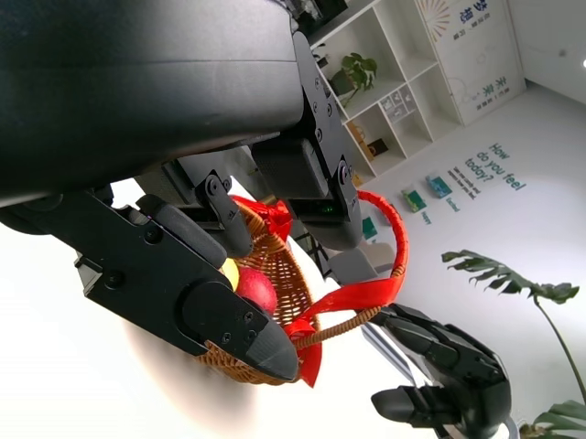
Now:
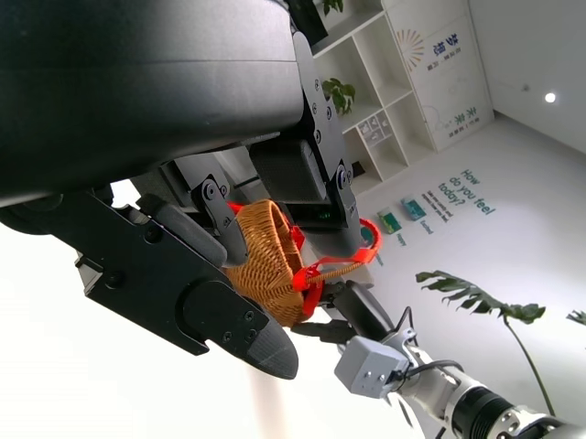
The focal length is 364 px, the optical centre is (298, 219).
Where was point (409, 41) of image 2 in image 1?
[434, 9]
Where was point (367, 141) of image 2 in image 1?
[390, 117]
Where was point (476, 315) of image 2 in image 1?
[505, 296]
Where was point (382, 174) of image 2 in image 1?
[405, 150]
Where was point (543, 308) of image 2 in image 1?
[576, 288]
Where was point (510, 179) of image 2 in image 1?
[542, 153]
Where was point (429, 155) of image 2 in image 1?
[456, 130]
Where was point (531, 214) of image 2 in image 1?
[565, 189]
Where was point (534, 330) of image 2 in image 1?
[566, 310]
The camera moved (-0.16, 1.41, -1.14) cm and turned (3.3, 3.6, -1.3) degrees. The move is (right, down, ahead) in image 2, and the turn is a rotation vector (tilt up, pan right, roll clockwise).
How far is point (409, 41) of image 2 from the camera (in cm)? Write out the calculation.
Same point in image 1: (434, 9)
Lens distortion: small
Without the rotation = (434, 9) rotated by (-3.3, -3.6, 1.3) degrees = (409, 43)
Parallax in y = 43 - 41 = 2 px, too small to triangulate
Depth ≈ 353.9 cm
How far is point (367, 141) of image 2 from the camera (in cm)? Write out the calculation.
Same point in image 1: (390, 117)
Lens distortion: small
Without the rotation = (390, 117) rotated by (-3.3, -3.6, 1.3) degrees = (367, 142)
Parallax in y = 142 - 141 = 1 px, too small to triangulate
Depth ≈ 419.7 cm
